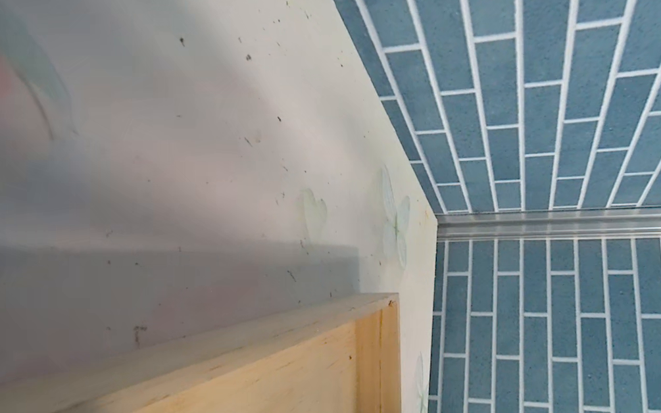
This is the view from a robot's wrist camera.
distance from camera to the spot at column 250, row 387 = 21.9 centimeters
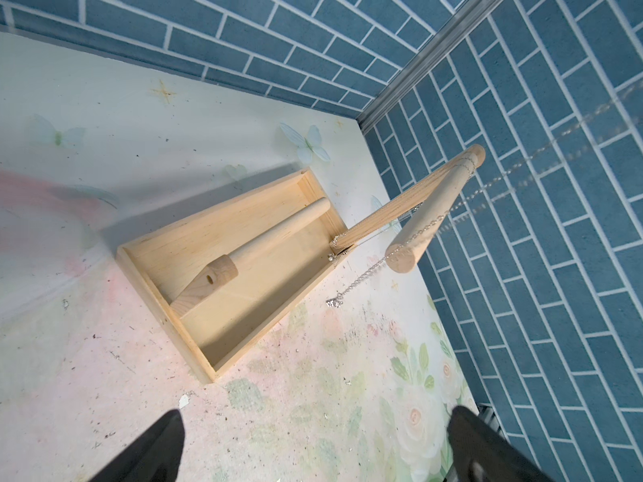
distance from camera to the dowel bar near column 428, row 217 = 17.6 centimeters
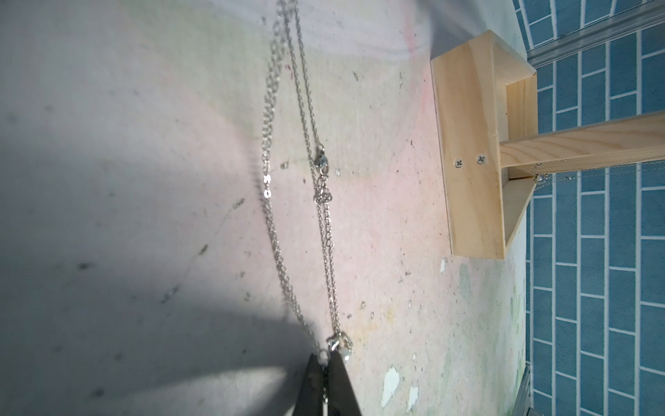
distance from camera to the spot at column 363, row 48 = 12.0 centimeters
